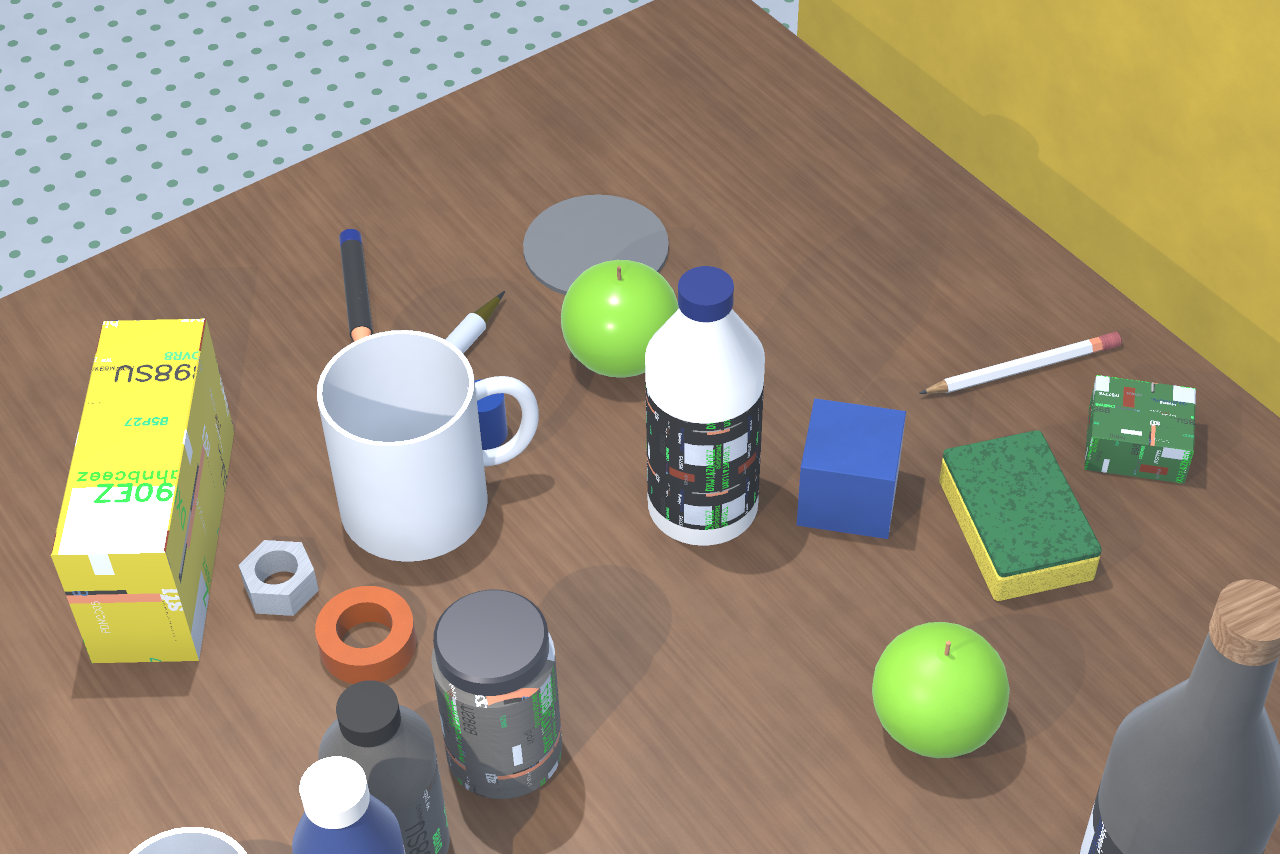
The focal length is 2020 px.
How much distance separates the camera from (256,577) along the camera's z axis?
3.815 feet

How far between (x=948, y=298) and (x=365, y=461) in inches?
16.69

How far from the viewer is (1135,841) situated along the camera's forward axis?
2.883ft

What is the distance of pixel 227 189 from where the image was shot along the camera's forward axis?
274.2cm

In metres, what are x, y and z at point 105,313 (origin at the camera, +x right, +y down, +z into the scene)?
(-0.354, -0.075, 1.335)

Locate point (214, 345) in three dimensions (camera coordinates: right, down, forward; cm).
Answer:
(-27.7, -5.3, 131.4)

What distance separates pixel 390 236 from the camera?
1380 millimetres

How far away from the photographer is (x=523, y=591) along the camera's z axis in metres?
1.179

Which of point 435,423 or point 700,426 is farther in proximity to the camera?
point 435,423

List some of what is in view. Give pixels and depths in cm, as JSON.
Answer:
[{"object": "marker", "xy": [355, 284], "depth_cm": 132.8}, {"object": "box", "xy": [146, 492], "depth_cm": 110.0}]

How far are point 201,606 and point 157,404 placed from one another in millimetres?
119

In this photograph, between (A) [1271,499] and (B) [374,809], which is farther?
(A) [1271,499]

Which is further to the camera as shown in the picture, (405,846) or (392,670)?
(392,670)

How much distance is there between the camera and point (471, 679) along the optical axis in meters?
1.003

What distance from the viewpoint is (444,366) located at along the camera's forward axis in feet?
3.881

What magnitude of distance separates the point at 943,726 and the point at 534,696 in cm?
21.6

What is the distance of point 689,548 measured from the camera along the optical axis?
119.8 cm

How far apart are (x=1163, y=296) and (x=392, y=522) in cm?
61.5
